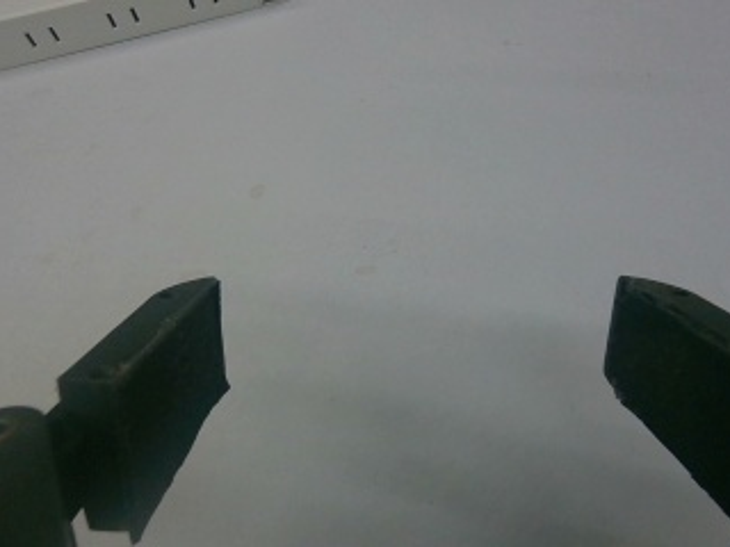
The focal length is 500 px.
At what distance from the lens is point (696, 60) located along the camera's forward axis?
0.200m

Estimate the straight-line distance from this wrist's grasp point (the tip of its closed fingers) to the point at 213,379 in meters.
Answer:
0.045

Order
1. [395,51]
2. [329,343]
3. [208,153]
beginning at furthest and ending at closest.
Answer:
[395,51], [208,153], [329,343]

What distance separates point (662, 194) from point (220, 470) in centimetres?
15.8

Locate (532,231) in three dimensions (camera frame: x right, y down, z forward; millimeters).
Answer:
(54, -14, 159)

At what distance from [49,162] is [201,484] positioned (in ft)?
0.558

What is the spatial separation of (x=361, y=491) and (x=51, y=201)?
173 millimetres

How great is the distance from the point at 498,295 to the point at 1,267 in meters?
0.177

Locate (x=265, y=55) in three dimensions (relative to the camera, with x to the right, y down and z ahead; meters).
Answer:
(-0.050, -0.110, 0.249)

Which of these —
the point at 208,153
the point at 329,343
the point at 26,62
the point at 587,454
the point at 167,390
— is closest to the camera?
the point at 167,390

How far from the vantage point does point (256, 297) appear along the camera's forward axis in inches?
6.22

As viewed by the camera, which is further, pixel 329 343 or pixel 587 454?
pixel 329 343

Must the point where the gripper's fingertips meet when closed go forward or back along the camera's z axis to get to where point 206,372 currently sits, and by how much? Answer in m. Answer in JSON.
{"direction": "back", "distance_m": 0.024}

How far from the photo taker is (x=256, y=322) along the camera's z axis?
152mm

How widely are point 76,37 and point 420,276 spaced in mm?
243

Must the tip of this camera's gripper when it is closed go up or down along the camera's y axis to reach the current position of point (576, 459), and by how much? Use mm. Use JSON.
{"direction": "down", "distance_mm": 37}

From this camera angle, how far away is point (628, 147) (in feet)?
0.579

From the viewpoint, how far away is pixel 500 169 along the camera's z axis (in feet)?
0.583

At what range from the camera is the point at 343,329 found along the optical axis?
147 millimetres

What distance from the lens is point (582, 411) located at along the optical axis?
0.123m

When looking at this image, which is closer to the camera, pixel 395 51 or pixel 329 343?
pixel 329 343

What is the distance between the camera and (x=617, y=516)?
0.108 m

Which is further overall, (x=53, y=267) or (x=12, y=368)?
(x=53, y=267)

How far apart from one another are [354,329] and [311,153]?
0.276 ft

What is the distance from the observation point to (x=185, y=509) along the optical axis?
0.121 m

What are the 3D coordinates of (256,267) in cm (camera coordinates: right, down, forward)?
(-3.6, -0.2, 16.5)

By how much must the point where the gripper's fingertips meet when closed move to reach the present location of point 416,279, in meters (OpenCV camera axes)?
(0.006, -0.005, 0.042)
